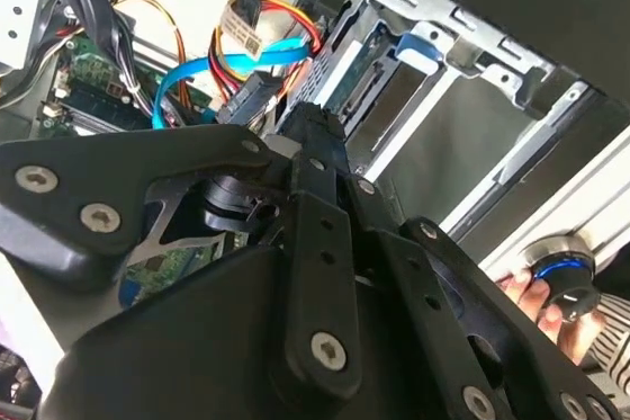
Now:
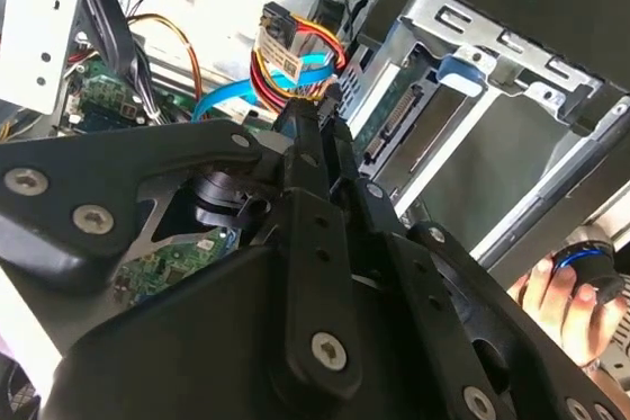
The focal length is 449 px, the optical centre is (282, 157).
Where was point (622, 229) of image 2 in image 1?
[604, 242]
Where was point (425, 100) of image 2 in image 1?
[386, 78]
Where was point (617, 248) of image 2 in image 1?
[597, 262]
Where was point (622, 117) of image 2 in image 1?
[575, 103]
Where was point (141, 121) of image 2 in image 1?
[126, 100]
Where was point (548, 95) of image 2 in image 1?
[505, 78]
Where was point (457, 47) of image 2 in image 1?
[414, 24]
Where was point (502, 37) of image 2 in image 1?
[455, 14]
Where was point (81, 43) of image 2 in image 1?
[70, 18]
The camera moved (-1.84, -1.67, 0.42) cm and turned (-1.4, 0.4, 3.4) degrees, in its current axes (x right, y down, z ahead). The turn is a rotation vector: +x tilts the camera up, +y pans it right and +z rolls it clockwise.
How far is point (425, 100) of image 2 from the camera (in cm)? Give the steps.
In image 1: (386, 78)
Lens distortion: small
With the camera's turn undone = (386, 78) rotated by (1.4, -0.4, -3.4) degrees = (378, 61)
Disparity in x = 378 - 425 = -47 px
Pixels from centre = 378 - 282 = 96 px
Depth = (focal length * move right - pixels from centre * move ahead) / disparity = (449 * (-1.84) - 96 * 0.42) / (-47) = (-826.16 - 40.32) / (-47) = -866.48 / (-47) = 18.4 cm
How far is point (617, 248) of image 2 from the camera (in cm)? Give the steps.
In image 1: (597, 262)
Lens distortion: small
With the camera's turn undone = (597, 262) rotated by (1.4, -0.4, -3.4) degrees = (596, 231)
Disparity in x = 596 - 617 = -21 px
Pixels from centre = 596 - 282 = 314 px
Depth = (focal length * move right - pixels from centre * move ahead) / disparity = (449 * (-1.84) - 314 * 0.42) / (-21) = (-826.16 - 131.88) / (-21) = -958.04 / (-21) = 45.6 cm
